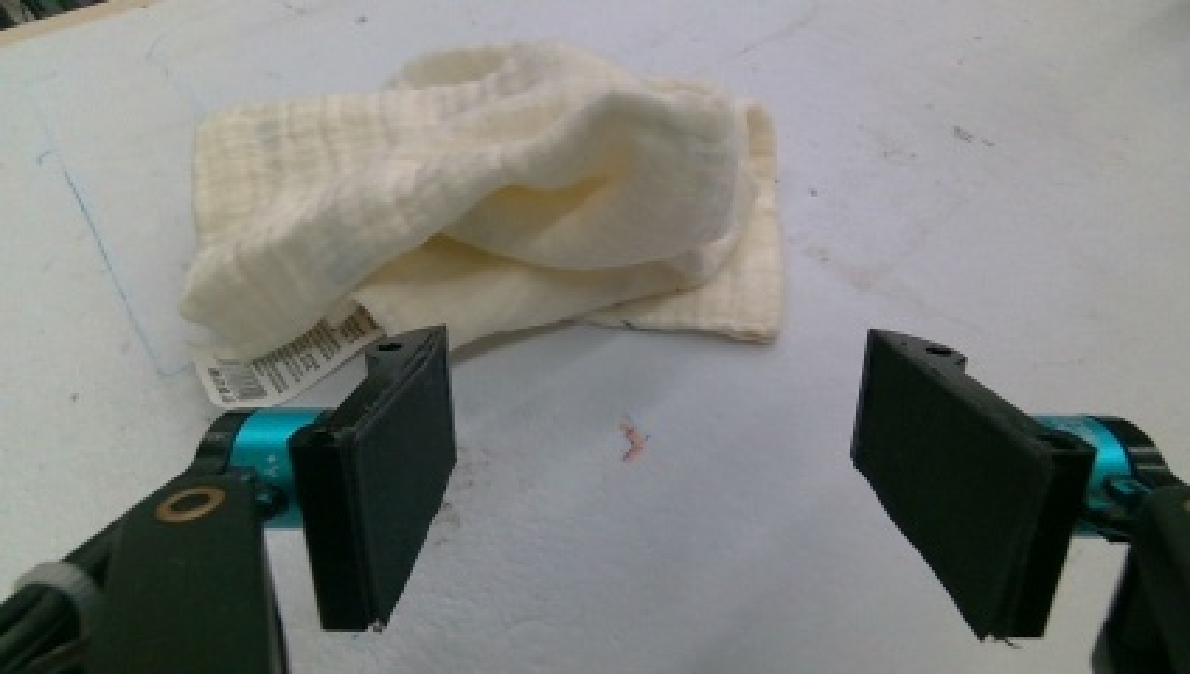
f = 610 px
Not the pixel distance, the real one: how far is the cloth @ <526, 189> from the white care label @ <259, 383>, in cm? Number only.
9.6

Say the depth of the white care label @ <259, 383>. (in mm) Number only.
173

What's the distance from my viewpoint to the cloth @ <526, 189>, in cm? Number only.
14.8

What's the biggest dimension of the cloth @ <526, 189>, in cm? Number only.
18.4

